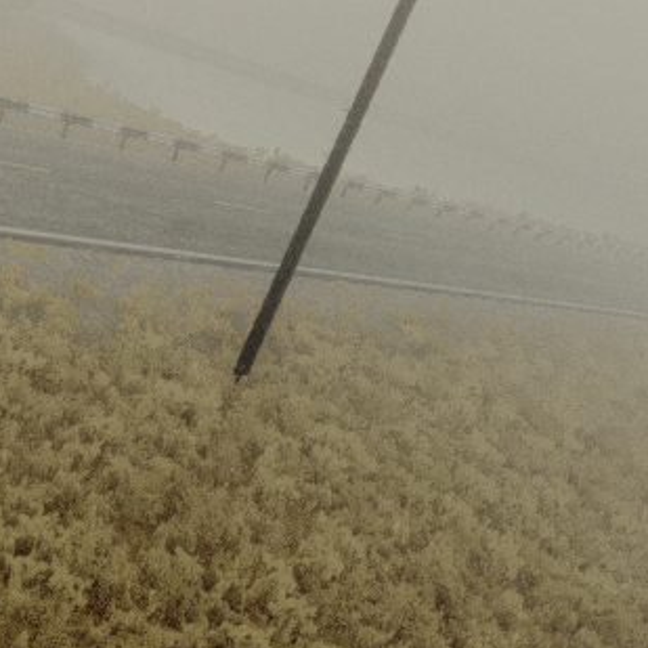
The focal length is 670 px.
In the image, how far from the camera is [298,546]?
976cm

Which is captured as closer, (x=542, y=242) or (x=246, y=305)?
(x=246, y=305)

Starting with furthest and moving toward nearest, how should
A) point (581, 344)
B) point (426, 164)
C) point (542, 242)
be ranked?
point (426, 164), point (542, 242), point (581, 344)

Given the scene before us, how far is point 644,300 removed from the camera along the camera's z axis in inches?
1324

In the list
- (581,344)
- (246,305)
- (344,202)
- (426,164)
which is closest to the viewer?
(246,305)

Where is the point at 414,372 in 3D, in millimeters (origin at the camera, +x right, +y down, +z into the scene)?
(1941, 967, 15726)

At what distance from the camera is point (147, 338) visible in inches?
469

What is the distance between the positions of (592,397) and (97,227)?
13.6 meters

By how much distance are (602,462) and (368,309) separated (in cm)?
645

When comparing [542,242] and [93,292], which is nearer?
[93,292]

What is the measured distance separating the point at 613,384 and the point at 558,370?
1.65m

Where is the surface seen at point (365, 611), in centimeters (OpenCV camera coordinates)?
(46, 351, 912)

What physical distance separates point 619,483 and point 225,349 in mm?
8460

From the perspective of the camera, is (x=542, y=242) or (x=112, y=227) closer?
(x=112, y=227)

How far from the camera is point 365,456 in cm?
1183

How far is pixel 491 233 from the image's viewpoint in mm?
33632

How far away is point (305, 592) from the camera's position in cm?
933

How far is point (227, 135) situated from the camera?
32.7m

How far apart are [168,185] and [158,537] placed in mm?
13226

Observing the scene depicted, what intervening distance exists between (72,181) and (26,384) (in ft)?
29.3
